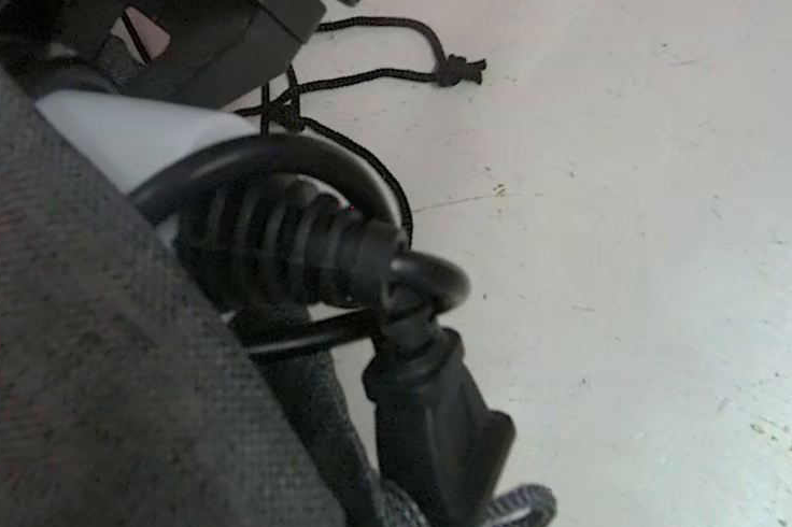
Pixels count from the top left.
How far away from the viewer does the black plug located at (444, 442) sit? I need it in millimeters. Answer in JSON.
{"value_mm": 103}

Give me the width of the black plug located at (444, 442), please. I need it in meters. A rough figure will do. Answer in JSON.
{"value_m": 0.02}

